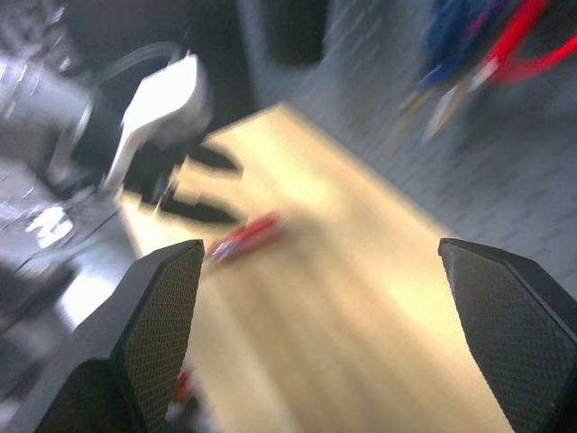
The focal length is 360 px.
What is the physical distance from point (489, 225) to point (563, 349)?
33.1 centimetres

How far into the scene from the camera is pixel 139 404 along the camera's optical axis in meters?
0.06

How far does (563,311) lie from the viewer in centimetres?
6.3

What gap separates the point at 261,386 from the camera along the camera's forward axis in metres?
0.30

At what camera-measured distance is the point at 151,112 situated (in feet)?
0.77

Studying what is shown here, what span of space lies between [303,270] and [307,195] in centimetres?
10.8

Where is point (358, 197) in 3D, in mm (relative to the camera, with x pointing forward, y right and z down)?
(428, 90, -21)

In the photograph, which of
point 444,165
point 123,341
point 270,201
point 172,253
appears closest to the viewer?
point 123,341

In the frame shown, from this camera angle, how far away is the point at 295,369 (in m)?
0.31

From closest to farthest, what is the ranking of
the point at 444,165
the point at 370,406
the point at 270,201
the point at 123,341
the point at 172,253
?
the point at 123,341 → the point at 172,253 → the point at 370,406 → the point at 444,165 → the point at 270,201

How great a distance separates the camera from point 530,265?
0.07 metres

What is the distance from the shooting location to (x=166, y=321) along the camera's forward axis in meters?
0.08

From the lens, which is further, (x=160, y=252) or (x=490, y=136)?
(x=490, y=136)

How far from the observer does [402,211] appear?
0.40 metres

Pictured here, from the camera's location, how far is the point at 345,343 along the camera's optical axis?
0.32 meters

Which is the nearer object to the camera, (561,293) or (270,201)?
(561,293)

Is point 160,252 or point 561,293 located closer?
point 561,293

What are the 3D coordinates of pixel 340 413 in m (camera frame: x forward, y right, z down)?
(0.283, 0.045, 0.160)

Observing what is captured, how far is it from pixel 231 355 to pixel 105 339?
0.28 meters

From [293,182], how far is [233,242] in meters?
0.12

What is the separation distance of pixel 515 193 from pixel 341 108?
24.2 centimetres

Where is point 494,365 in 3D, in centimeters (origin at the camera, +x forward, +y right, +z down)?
(7.9, 4.7, 3.4)

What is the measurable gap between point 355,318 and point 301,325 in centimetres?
5.1
